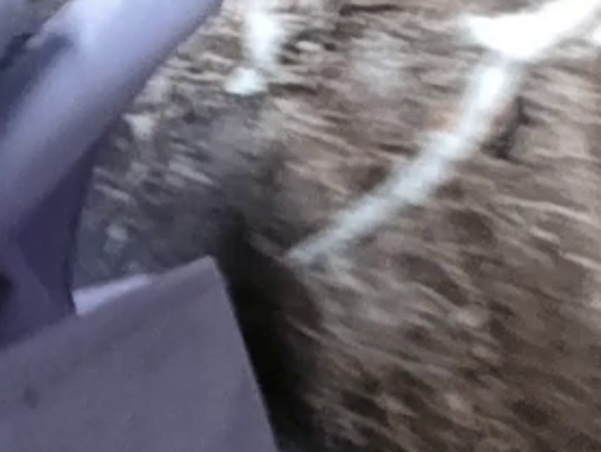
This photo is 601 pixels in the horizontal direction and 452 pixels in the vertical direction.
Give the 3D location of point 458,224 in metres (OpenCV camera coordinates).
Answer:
(0.021, 0.000, 0.098)

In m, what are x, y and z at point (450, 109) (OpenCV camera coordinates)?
(0.021, -0.016, 0.100)

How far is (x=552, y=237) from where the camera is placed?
0.296 ft

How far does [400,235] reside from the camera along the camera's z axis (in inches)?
4.06

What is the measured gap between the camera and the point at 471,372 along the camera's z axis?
0.310 ft

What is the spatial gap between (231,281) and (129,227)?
0.027m

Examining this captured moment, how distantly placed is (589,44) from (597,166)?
0.015 m

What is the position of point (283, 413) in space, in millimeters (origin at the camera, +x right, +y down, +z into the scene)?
(-2, 28, 111)

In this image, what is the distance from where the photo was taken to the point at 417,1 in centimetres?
10.4

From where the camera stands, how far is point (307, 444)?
0.108m

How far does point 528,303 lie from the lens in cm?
9.1

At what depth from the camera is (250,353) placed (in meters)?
0.116

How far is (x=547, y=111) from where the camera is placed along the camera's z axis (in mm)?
92

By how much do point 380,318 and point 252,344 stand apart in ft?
0.077

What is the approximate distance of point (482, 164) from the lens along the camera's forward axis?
0.317 feet
